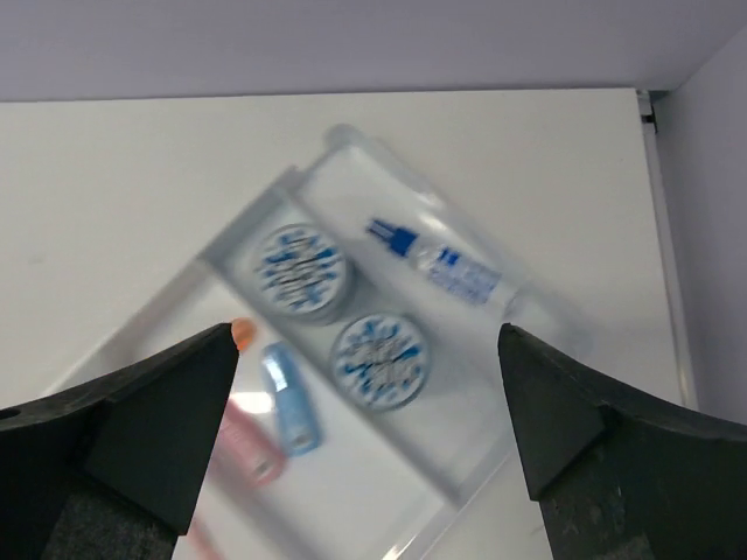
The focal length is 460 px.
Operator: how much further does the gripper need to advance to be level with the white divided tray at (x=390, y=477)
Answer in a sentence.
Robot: The white divided tray at (x=390, y=477) is 0.025m ahead.
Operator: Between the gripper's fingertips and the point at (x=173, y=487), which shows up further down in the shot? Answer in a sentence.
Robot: In the shot, the point at (x=173, y=487) appears further down.
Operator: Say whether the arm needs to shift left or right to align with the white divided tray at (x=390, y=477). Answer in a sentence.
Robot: For the white divided tray at (x=390, y=477), it's right.
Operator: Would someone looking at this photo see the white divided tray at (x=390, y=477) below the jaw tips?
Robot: Yes.
